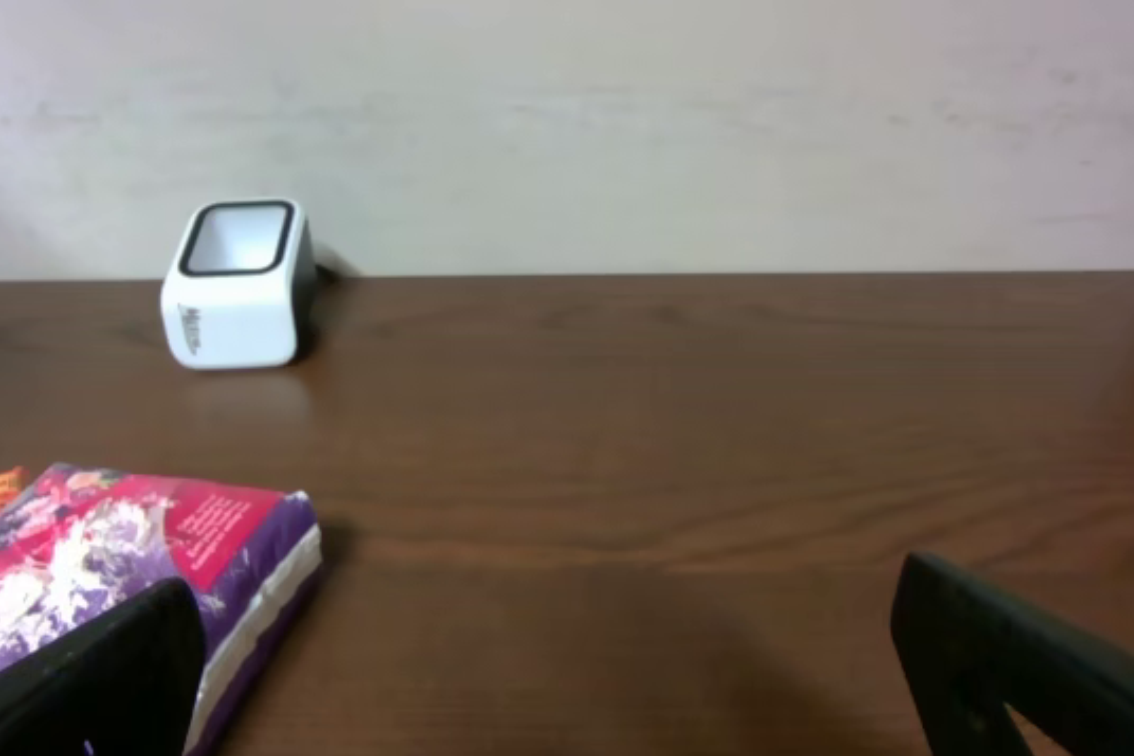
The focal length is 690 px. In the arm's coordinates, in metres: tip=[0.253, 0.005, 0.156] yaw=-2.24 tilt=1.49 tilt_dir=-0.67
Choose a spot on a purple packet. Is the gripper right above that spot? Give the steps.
Purple packet: pixel (96, 577)
Going straight down, the gripper lands: below the picture
Gap right in the picture ≈ -0.148 m
Gap up in the picture ≈ 0.101 m
Picture right, in the arm's axes = (cos(yaw), sin(yaw)) = (cos(-2.24), sin(-2.24)) = (-0.620, -0.784)
Picture up, in the arm's axes = (-sin(yaw), cos(yaw)) = (0.784, -0.620)
Move = gap right × picture right + gap up × picture up = -0.148 × (-0.620, -0.784) + 0.101 × (0.784, -0.620) = (0.171, 0.053) m
Goal = tip + move = (0.253, 0.005) + (0.171, 0.053) = (0.424, 0.058) m
Length of the move = √(0.171² + 0.053²) = 0.179 m
Lined up (within 0.02 m)? 0.179 ≥ 0.02, so no
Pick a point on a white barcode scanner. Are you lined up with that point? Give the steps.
White barcode scanner: pixel (244, 280)
Going straight down, the gripper lands: below the picture
Gap right in the picture ≈ -0.197 m
Gap up in the picture ≈ 0.365 m
Picture right, in the arm's axes = (cos(yaw), sin(yaw)) = (cos(-2.24), sin(-2.24)) = (-0.620, -0.784)
Picture up, in the arm's axes = (-sin(yaw), cos(yaw)) = (0.784, -0.620)
Move = gap right × picture right + gap up × picture up = -0.197 × (-0.620, -0.784) + 0.365 × (0.784, -0.620) = (0.408, -0.072) m
Goal = tip + move = (0.253, 0.005) + (0.408, -0.072) = (0.661, -0.067) m
Length of the move = √(0.408² + (-0.072)²) = 0.414 m
Lined up (within 0.02 m)? 0.414 ≥ 0.02, so no
